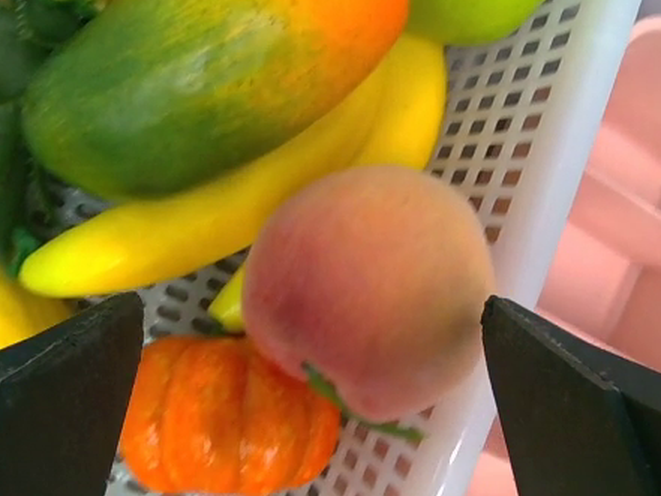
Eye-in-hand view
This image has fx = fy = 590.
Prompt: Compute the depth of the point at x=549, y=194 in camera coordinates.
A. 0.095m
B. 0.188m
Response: B

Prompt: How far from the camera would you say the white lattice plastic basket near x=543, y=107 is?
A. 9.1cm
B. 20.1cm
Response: B

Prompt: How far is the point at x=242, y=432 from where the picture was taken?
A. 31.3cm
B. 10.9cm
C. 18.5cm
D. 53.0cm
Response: C

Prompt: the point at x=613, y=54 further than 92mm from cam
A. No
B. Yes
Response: B

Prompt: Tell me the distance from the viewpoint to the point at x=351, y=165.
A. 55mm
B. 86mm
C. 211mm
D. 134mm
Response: C

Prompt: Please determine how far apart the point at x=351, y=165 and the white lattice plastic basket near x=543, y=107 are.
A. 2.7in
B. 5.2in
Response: A

